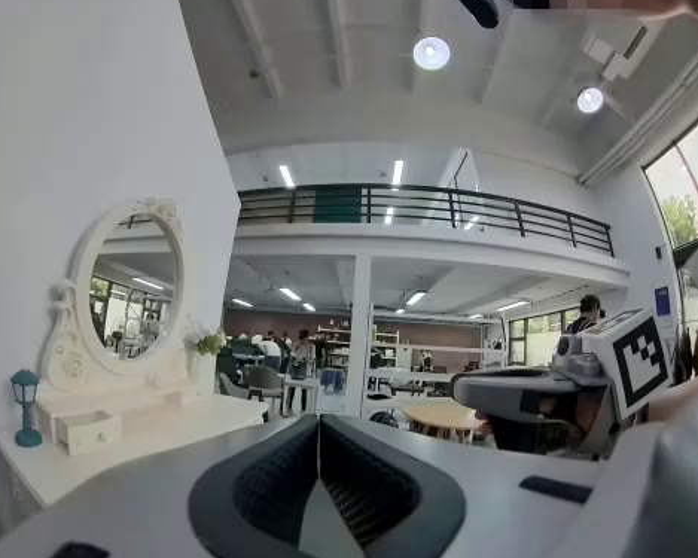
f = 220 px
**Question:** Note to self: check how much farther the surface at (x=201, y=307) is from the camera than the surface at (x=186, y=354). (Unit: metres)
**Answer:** 0.18 m

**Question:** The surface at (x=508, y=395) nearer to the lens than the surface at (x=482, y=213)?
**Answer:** yep

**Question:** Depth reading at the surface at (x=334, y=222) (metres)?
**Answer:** 3.92 m

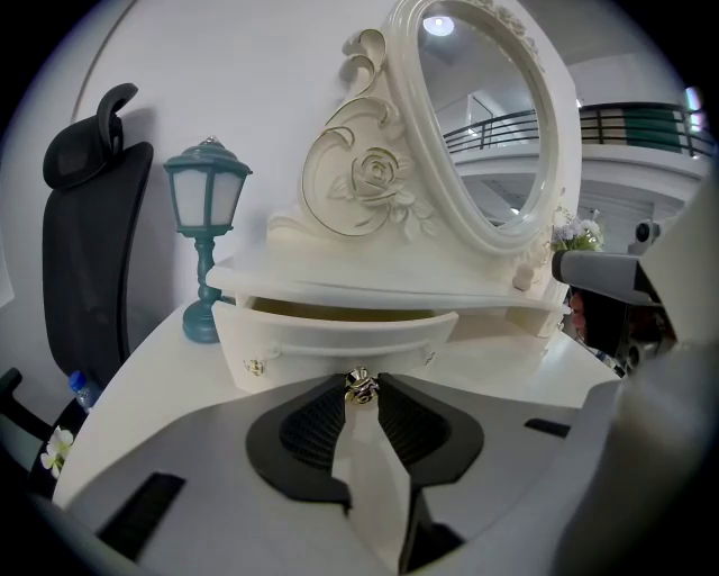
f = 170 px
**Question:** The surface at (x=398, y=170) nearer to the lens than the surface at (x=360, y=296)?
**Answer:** nope

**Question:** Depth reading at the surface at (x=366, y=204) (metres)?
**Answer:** 0.20 m

